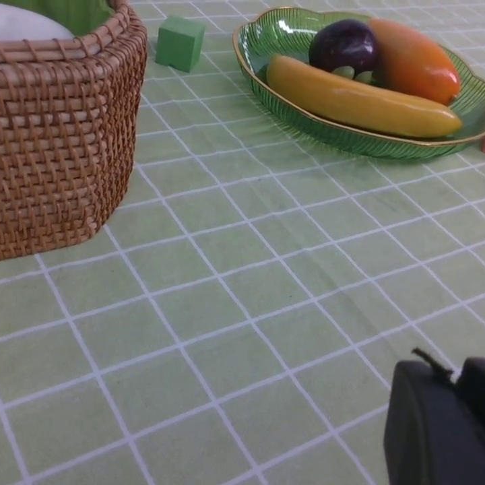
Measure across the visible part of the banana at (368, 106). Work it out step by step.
Actual size ≈ 17.2 cm
Endpoints: (266, 75), (452, 132)
Size in the image = √((452 − 266)² + (132 − 75)²) = 195 px
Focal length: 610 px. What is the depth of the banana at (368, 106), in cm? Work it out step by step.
Distance from the camera = focal length × actual size / size in the image = 610 × 17.2 / 195 = 53.8 cm
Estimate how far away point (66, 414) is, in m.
0.289
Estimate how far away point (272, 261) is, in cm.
40.7
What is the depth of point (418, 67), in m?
0.549
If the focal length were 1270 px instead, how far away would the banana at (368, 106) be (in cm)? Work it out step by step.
Distance from the camera = focal length × actual size / size in the image = 1270 × 17.2 / 195 = 112.0 cm
